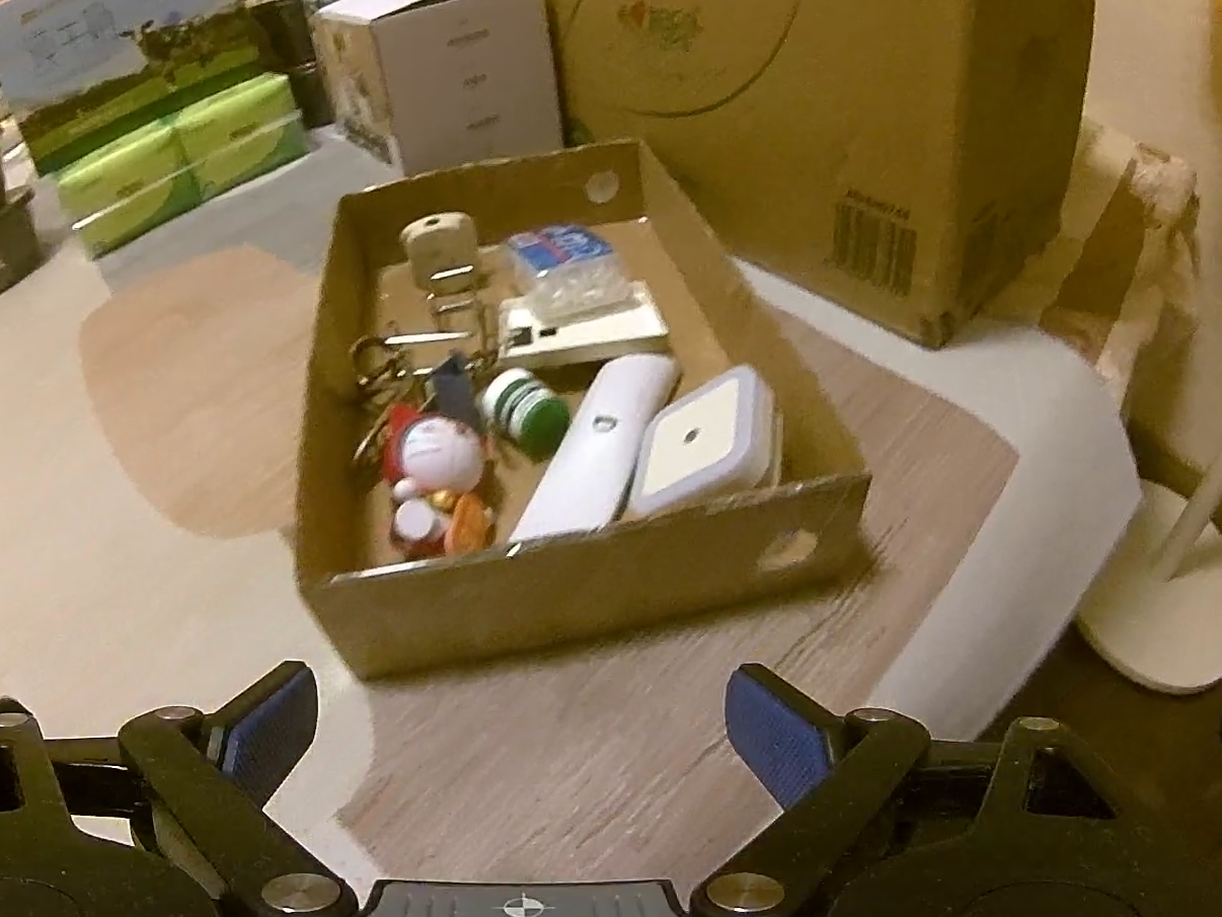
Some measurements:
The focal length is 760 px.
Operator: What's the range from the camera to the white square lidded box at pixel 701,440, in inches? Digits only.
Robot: 12.0
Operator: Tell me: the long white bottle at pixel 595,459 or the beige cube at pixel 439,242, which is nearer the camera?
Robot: long white bottle
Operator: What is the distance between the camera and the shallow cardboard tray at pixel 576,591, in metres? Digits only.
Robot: 0.275
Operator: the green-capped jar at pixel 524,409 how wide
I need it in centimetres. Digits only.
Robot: 4.4
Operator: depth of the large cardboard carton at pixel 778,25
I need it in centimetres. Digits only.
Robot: 33.6
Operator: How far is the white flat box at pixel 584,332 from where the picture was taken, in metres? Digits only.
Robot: 0.418
